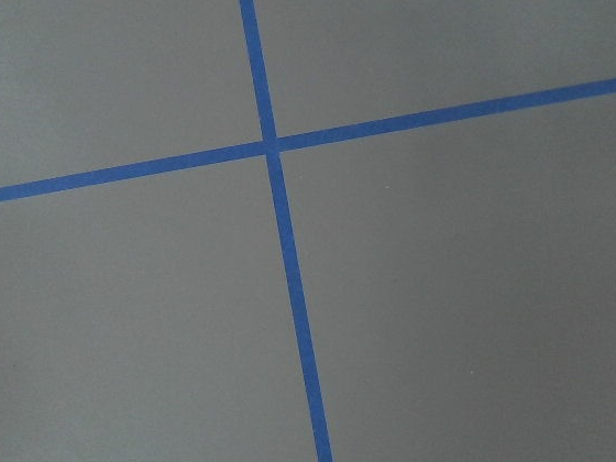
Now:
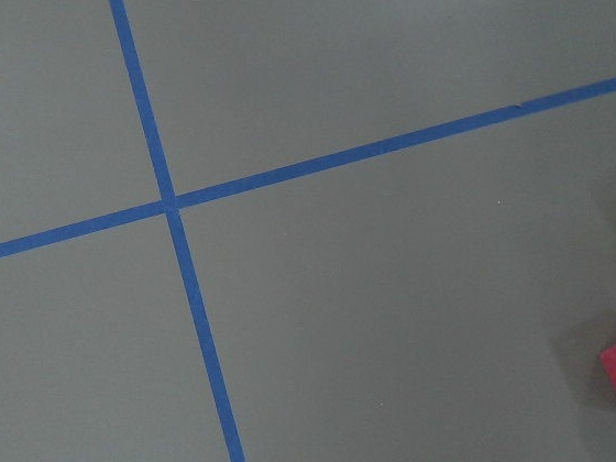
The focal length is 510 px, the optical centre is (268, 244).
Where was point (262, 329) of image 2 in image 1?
[354, 283]
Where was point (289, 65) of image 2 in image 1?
[409, 10]
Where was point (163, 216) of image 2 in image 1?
[263, 157]
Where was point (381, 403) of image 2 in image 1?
[470, 371]
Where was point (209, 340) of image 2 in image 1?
[299, 289]
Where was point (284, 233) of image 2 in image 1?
[386, 187]
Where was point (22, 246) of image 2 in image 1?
[118, 175]
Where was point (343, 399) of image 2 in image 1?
[431, 363]
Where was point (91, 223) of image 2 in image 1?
[189, 158]
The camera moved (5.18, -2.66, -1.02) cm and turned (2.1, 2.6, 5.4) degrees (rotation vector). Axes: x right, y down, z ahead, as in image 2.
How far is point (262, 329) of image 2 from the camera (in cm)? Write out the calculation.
Same point in image 1: (354, 283)
Lens distortion: small
Without the rotation = (354, 283) rotated by (-2.1, -2.6, -5.4) degrees = (335, 294)
Shift in x = 335 − 262 = 73 px
Pixels from centre = 335 − 268 = 67 px
Depth = (focal length × move right − pixels from centre × move ahead) ÷ shift = (510 × 5.18 − 67 × (-1.02)) ÷ 73 = (2641.8 − (-68.34)) ÷ 73 = 2710.14 ÷ 73 = 37.1 cm
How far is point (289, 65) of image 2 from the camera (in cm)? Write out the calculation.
Same point in image 1: (409, 10)
Lens distortion: small
Without the rotation = (409, 10) rotated by (-2.1, -2.6, -5.4) degrees = (361, 24)
Shift in x = 361 − 289 = 72 px
Pixels from centre = 361 − 268 = 93 px
Depth = (focal length × move right − pixels from centre × move ahead) ÷ shift = (510 × 5.18 − 93 × (-1.02)) ÷ 72 = (2641.8 − (-94.86)) ÷ 72 = 2736.66 ÷ 72 = 38.0 cm
